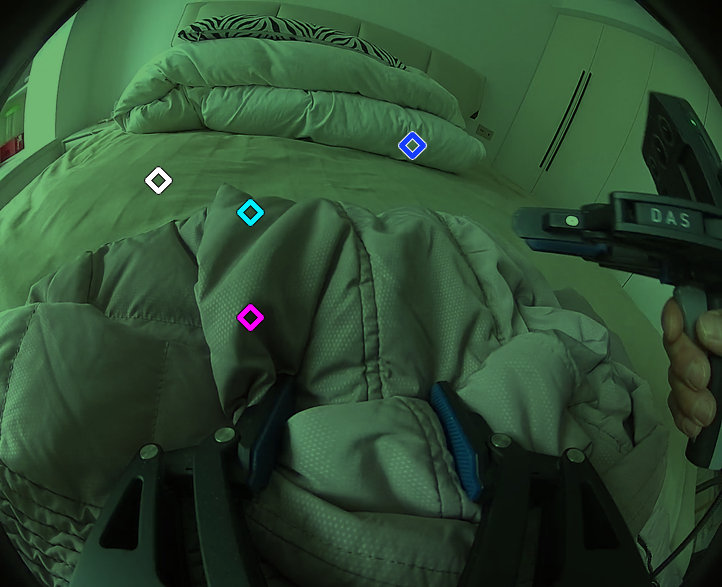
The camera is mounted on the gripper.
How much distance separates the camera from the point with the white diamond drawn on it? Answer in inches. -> 9.6 inches.
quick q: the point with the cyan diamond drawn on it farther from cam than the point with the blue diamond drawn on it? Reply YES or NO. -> NO.
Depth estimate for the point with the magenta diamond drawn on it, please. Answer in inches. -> 3.9 inches.
